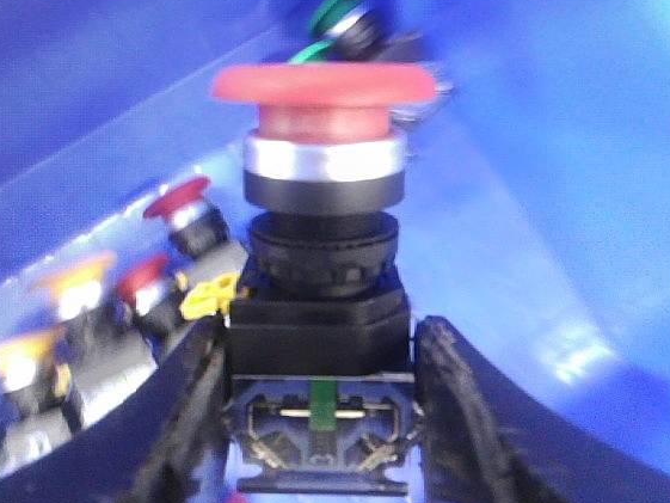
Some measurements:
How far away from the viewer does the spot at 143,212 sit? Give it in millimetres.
296 millimetres, roughly.

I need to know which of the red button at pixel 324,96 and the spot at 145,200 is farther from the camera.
My answer is the spot at 145,200.

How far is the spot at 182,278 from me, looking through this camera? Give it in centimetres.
The spot at 182,278 sits about 27.4 centimetres away.

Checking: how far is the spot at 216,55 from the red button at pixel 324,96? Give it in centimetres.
About 26.1 centimetres apart.

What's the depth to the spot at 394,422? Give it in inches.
It's 4.3 inches away.

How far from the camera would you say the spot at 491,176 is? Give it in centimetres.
It's roughly 32.1 centimetres from the lens.

